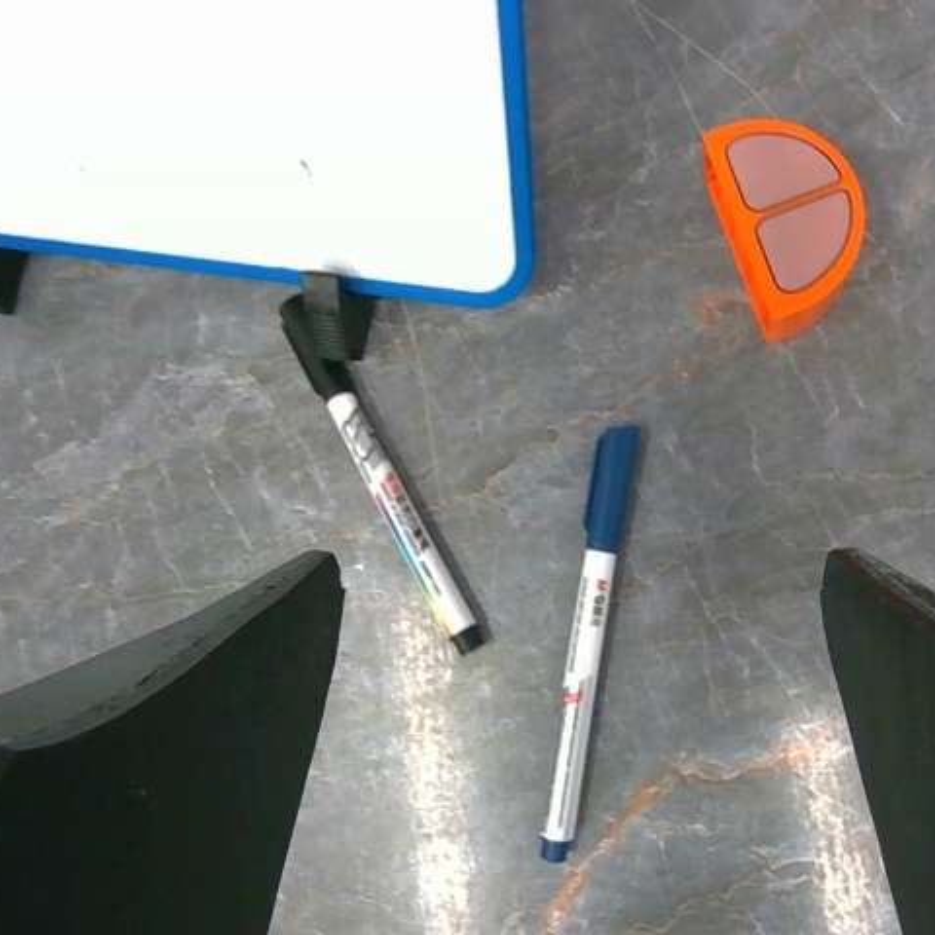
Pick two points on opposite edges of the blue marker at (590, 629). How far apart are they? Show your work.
Actual size ≈ 14.1 cm
Edges: (555, 862), (621, 425)
Size in the image = √((621 − 555)² + (862 − 425)²) = 442 px
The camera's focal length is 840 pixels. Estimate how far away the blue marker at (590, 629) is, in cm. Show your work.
Depth = focal length × actual size / size in the image = 840 × 14.1 / 442 = 26.8 cm
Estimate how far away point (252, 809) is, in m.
0.110
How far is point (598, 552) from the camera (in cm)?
27.2
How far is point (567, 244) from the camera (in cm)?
29.5
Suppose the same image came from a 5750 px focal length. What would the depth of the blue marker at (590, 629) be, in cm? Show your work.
Depth = focal length × actual size / size in the image = 5750 × 14.1 / 442 = 183.4 cm
